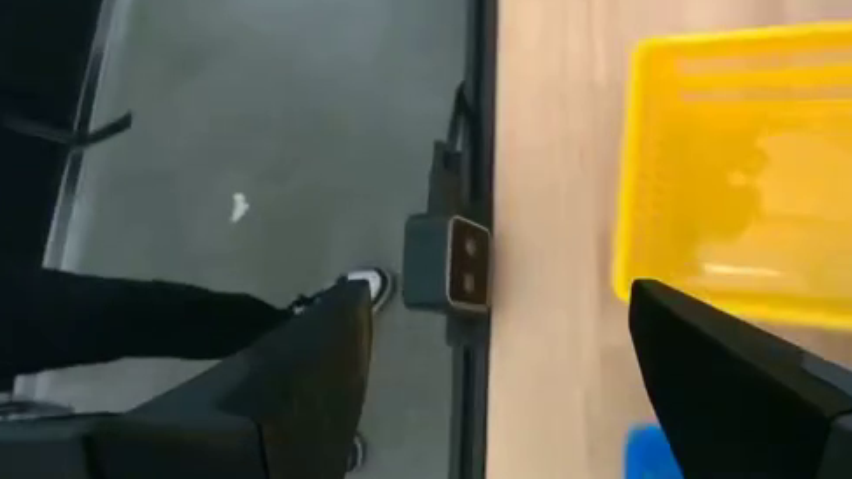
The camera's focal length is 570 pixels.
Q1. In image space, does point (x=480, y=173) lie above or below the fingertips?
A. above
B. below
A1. A

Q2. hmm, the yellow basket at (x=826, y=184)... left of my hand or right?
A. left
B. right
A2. B

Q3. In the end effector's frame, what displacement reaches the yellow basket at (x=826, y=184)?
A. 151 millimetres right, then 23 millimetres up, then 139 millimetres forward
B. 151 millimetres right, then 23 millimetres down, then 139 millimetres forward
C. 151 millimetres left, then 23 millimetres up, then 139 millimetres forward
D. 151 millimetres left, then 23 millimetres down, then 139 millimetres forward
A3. B

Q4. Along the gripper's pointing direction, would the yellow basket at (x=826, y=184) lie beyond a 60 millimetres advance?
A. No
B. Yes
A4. B

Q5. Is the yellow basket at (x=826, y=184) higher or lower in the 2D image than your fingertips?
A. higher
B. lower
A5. A

